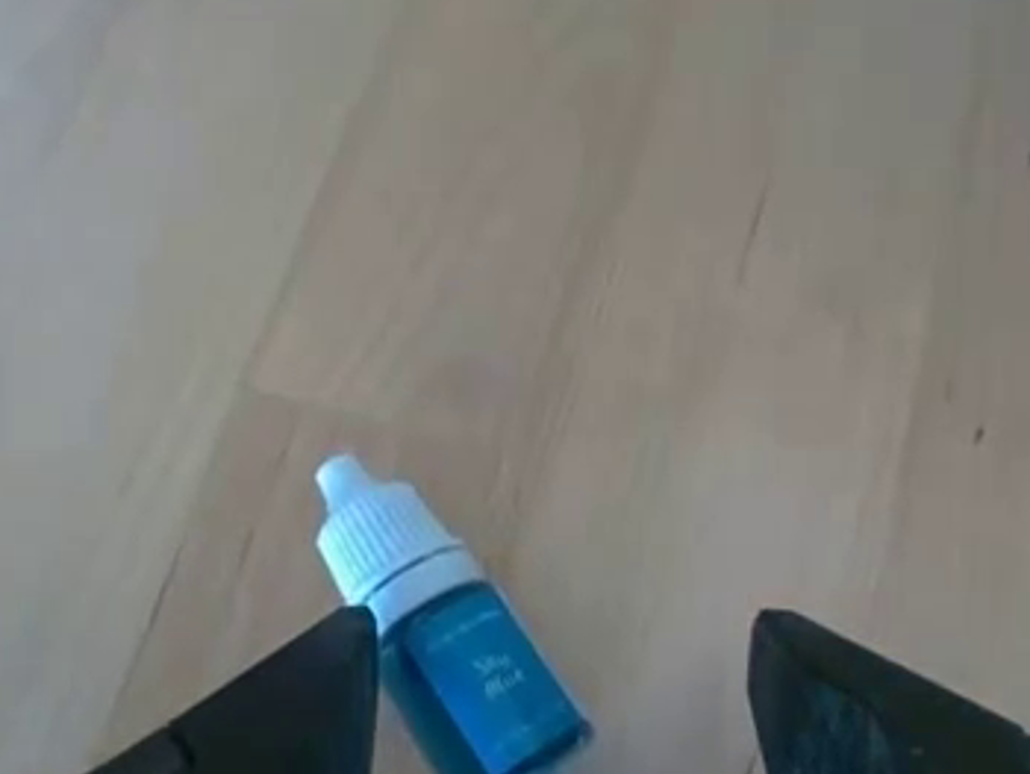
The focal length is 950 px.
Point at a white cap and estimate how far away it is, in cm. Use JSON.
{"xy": [398, 557], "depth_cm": 11.6}
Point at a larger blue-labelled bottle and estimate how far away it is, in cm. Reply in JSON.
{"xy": [475, 690], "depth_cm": 11.0}
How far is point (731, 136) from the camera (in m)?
0.15
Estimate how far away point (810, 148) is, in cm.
14.7
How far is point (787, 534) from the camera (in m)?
0.13
